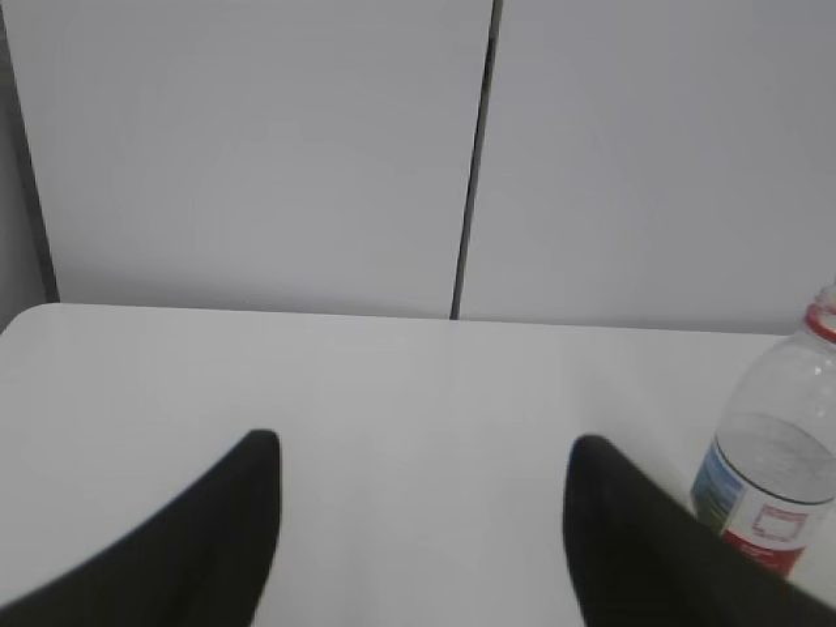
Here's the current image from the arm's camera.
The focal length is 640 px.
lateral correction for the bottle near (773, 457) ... Right
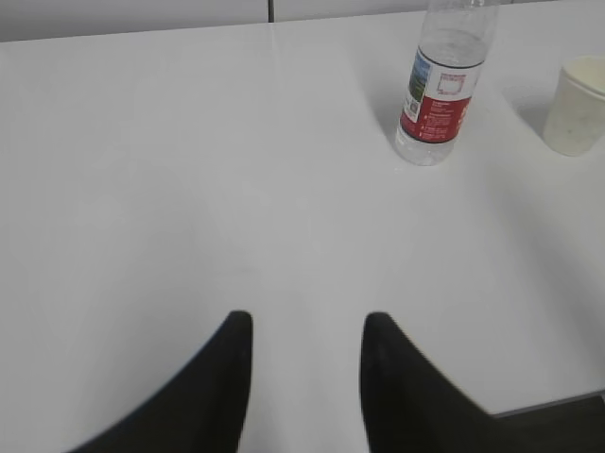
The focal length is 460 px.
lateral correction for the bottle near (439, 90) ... Right
